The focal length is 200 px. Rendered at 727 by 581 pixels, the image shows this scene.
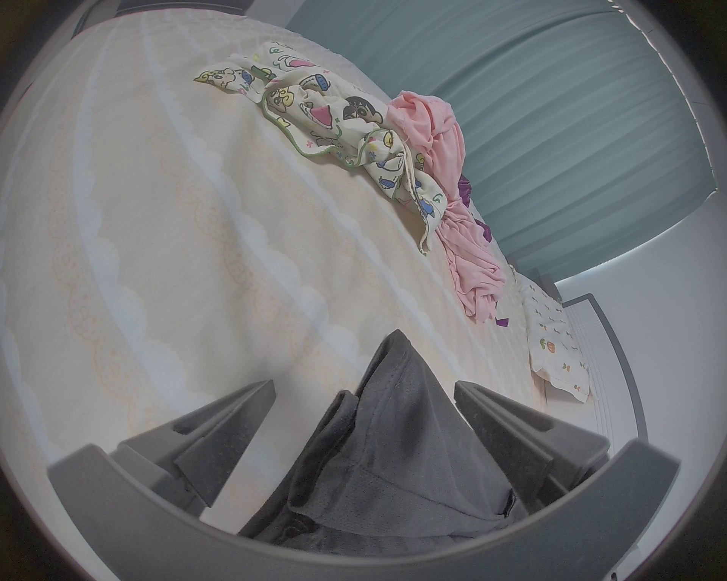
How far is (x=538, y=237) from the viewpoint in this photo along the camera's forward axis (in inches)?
42.64

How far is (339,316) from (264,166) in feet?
0.412

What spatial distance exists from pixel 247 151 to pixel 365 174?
0.138 m

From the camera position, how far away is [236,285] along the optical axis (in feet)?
0.290

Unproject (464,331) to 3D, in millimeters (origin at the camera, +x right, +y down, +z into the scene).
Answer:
(135, 54, 241)

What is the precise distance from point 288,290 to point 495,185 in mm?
1500

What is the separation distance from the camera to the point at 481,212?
120.1 cm

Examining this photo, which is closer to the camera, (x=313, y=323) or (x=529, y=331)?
(x=313, y=323)

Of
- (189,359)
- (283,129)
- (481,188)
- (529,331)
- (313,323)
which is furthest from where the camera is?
(481,188)

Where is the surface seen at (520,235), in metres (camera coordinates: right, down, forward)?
(1.126, -0.399, 1.142)

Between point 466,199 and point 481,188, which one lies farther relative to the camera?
point 481,188

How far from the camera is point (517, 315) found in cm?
61.1

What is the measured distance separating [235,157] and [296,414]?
167 millimetres

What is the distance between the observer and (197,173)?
0.281ft

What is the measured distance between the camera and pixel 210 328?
2.91 inches

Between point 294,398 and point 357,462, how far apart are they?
0.043 meters

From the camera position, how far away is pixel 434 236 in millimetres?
286

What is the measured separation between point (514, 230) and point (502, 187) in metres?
0.319

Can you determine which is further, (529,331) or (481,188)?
(481,188)

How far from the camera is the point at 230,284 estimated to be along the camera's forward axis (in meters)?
0.086

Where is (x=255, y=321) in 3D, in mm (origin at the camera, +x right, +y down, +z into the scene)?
(-53, 15, 89)

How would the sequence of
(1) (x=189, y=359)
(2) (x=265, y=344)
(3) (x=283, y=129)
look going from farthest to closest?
(3) (x=283, y=129) → (2) (x=265, y=344) → (1) (x=189, y=359)

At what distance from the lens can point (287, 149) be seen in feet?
0.488
